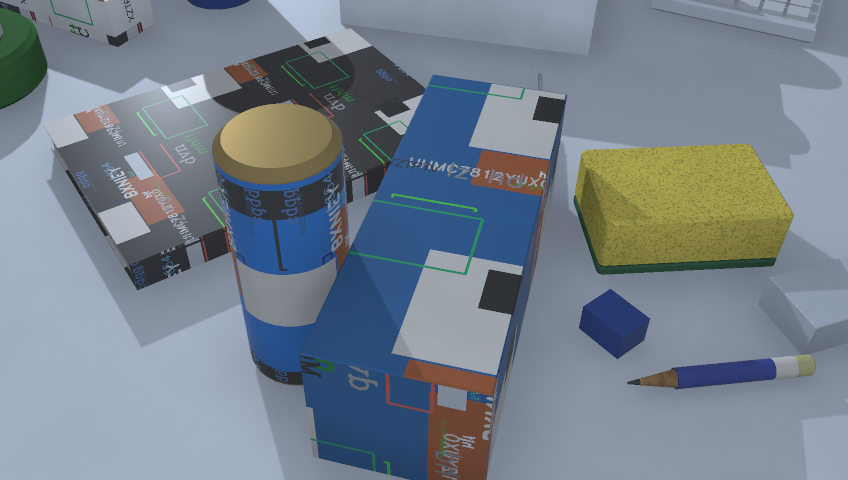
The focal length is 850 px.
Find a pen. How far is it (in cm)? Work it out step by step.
Location: (731, 372)
Edges: (627, 383), (815, 364)
Span in pixels = sqrt((815 - 627)**2 + (383 - 364)**2) = 189 px
Real span ~ 9.5 cm
Depth = focal length * real span / span in pixels = 850 * 9.5 / 189 = 42.7 cm
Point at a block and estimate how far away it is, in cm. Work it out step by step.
Location: (614, 323)
Edges: (589, 302), (639, 343)
Span in pixels = sqrt((639 - 589)**2 + (343 - 302)**2) = 65 px
Real span ~ 3.3 cm
Depth = focal length * real span / span in pixels = 850 * 3.3 / 65 = 43.2 cm
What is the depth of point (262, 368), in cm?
41.3
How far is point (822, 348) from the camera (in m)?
0.435
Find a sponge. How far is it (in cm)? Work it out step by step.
Location: (679, 209)
Edges: (577, 213), (786, 202)
Span in pixels = sqrt((786 - 577)**2 + (213 - 202)**2) = 209 px
Real span ~ 11.5 cm
Depth = focal length * real span / span in pixels = 850 * 11.5 / 209 = 46.8 cm
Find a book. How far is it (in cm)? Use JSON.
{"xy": [175, 129], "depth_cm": 54.3}
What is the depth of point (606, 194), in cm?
46.6
